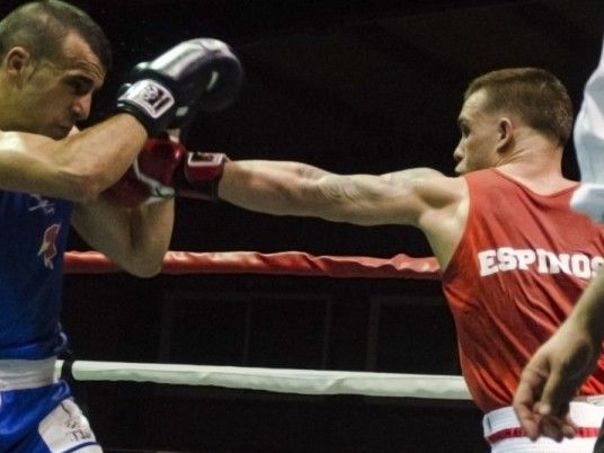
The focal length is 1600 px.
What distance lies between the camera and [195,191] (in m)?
2.76

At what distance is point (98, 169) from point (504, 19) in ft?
29.7

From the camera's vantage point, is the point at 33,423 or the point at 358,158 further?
the point at 358,158

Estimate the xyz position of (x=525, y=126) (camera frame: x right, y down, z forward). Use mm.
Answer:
(399, -178, 2861)

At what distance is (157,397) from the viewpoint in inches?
614

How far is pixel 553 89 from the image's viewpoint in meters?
2.89

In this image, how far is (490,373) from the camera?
8.63 ft

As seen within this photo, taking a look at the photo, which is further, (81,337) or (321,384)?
(81,337)

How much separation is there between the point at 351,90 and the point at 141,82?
10.9m

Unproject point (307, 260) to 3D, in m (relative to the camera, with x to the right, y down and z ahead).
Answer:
(0.01, 0.07, 3.08)

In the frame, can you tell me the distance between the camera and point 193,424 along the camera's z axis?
50.0ft

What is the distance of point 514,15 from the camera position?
1115 cm

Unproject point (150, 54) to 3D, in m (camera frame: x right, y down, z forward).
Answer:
(-1.08, -1.22, 11.43)

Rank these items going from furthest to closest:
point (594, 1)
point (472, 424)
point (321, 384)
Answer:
point (472, 424), point (594, 1), point (321, 384)

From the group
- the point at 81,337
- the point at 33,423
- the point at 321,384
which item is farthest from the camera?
the point at 81,337

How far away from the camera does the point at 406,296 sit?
1465 cm

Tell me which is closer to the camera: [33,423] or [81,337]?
[33,423]

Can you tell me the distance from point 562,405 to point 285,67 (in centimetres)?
1130

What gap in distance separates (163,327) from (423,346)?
9.38ft

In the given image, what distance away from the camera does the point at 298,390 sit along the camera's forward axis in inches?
121

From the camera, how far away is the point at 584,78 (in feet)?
40.2

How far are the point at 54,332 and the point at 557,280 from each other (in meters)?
0.83

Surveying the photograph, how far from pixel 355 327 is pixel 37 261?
1235 centimetres
